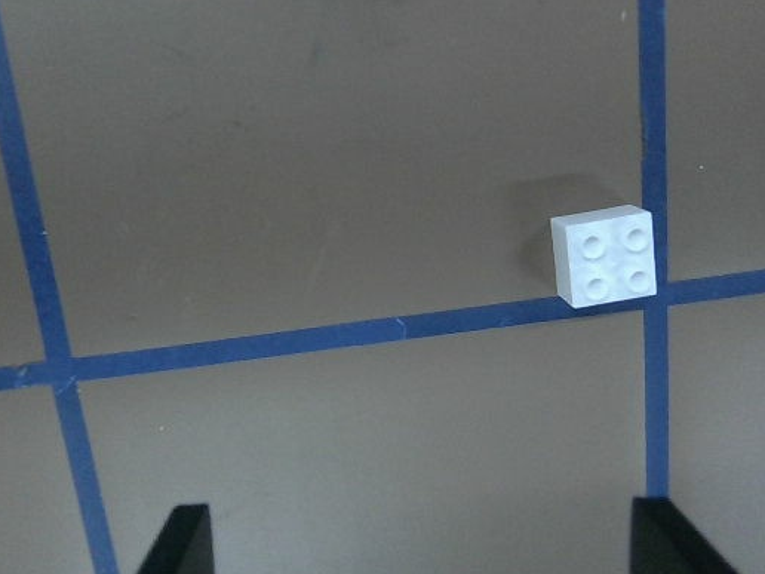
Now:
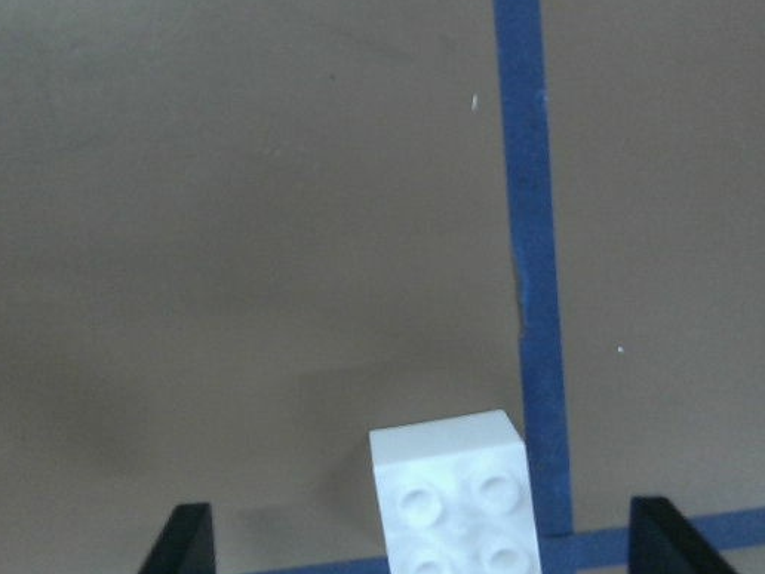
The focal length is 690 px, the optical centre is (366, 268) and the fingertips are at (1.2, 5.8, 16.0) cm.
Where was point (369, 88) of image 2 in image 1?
[562, 8]
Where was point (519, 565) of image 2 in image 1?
[645, 282]
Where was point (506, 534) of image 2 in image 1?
[638, 265]
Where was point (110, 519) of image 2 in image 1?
[390, 273]
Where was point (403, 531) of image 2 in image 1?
[582, 263]
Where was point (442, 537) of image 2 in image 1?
[603, 267]
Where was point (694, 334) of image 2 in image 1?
[747, 159]
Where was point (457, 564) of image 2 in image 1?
[609, 283]
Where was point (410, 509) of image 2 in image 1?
[587, 248]
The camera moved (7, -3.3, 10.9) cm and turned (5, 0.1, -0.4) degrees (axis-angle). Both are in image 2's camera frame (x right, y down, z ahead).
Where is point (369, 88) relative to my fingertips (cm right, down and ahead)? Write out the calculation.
Same point in image 1: (562, 8)
Lens distortion: small
Corrected for the turn = (562, 8) rotated by (-5, -0.1, 0.4) degrees = (557, 76)
Disparity in x = 557 - 369 = 188 px
Pixels from centre = 557 - 366 = 191 px
Depth = (focal length * move right - pixels from centre * move ahead) / disparity = (690 * 7 - 191 * 10.9) / 188 = (4830 - 2081.9) / 188 = 2748.1 / 188 = 14.6 cm
Right of the camera = (x - centre x) * depth / focal length = (369 - 366) * 14.6 / 690 = 0.1 cm
Down from the camera = (y - centre y) * depth / focal length = (88 - 268) * 14.6 / 690 = -3.8 cm
From the fingertips = (right, down, depth) - fingertips = (0.1, -3.8, 14.6) - (1.2, 5.8, 16.0) = (-1.1, -9.6, -1.4) cm
Is that point where the fingertips would close? no
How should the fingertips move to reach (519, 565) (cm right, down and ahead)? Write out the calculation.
Same point in image 1: (645, 282)
Lens distortion: small
Corrected for the turn = (645, 282) rotated by (-5, -0.1, 0.4) degrees = (645, 344)
Disparity in y = 344 - 565 = -221 px
Pixels from centre = 344 - 268 = 76 px
Depth = (focal length * move down - pixels from centre * move ahead) / disparity = (690 * (-3.3) - 76 * 10.9) / (-221) = (-2277 - 828.4) / (-221) = -3105.4 / (-221) = 14.1 cm
Right of the camera = (x - centre x) * depth / focal length = (519 - 366) * 14.1 / 690 = 3.1 cm
Down from the camera = (y - centre y) * depth / focal length = (565 - 268) * 14.1 / 690 = 6.1 cm
From the fingertips = (right, down, depth) - fingertips = (3.1, 6.1, 14.1) - (1.2, 5.8, 16.0) = (1.9, 0.3, -1.9) cm
Is that point where the fingertips would close? yes
